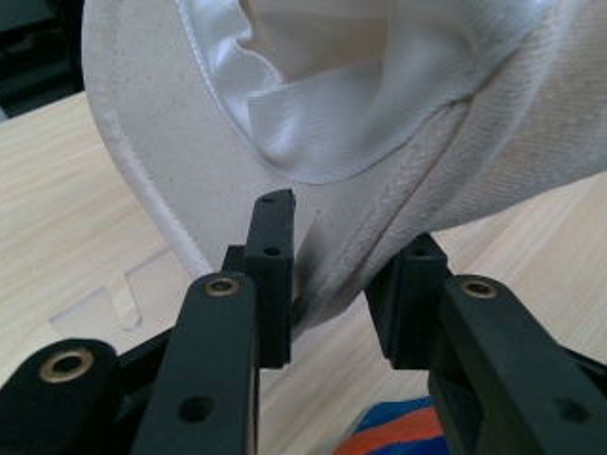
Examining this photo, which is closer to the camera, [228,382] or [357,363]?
[228,382]

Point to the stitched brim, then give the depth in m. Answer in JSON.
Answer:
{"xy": [186, 143], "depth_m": 0.176}

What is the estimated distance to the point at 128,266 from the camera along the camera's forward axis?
0.274 m

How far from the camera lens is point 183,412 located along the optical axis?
0.051 m

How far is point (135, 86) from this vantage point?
6.62 inches

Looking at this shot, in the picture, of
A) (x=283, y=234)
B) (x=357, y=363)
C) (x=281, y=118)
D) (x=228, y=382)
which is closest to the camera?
(x=228, y=382)

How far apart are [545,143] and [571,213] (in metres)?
0.287

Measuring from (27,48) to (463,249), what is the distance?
1.879 meters

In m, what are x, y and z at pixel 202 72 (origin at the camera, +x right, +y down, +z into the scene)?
(-0.044, -0.067, 0.177)

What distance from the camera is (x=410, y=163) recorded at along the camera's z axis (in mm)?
76

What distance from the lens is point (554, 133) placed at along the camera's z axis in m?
0.078

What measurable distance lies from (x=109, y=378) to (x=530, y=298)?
0.272 meters

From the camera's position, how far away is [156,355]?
2.71 inches

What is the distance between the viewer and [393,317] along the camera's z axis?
8.6 cm

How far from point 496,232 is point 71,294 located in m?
0.294

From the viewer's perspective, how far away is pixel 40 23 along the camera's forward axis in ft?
5.088

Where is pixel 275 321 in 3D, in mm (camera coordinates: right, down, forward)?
(-6, 19, 84)

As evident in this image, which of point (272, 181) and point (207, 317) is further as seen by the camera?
point (272, 181)
